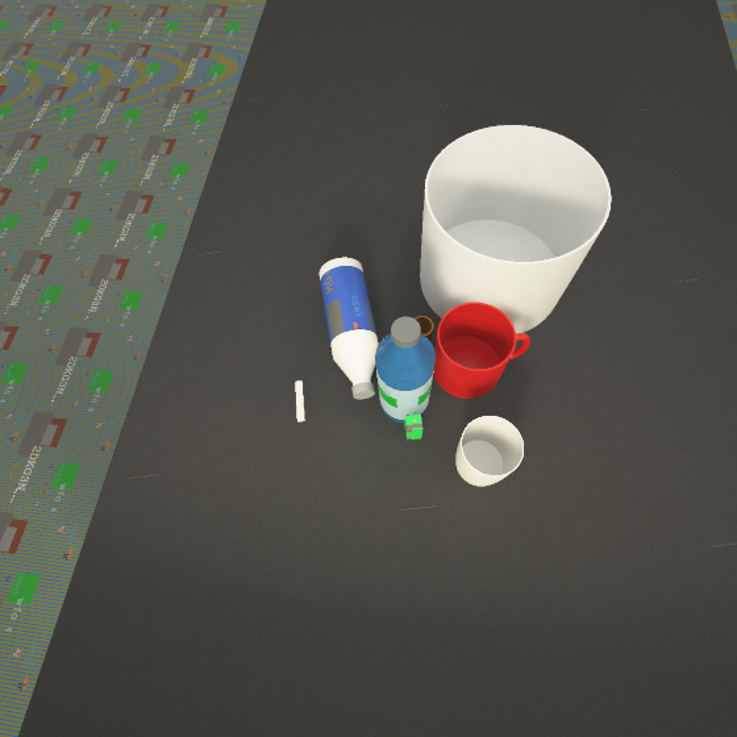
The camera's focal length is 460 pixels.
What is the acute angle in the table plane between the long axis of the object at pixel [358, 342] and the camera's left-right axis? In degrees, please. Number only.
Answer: 80
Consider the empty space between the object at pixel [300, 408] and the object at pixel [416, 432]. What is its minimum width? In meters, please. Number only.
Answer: 0.14
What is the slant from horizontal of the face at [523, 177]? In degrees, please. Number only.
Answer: 90
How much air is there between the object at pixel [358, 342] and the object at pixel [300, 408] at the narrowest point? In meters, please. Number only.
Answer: 0.06
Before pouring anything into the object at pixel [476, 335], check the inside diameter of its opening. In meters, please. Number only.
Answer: 0.09
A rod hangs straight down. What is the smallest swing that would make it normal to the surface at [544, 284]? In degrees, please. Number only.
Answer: 90
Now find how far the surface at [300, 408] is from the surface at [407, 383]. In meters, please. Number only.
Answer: 0.21
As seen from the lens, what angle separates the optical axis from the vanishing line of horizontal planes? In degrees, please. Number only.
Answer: 66
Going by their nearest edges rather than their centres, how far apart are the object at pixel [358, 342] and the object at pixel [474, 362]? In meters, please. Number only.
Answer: 0.08
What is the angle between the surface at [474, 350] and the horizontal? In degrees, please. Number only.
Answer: 0
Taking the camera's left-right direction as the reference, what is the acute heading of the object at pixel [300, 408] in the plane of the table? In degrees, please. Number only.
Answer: 84
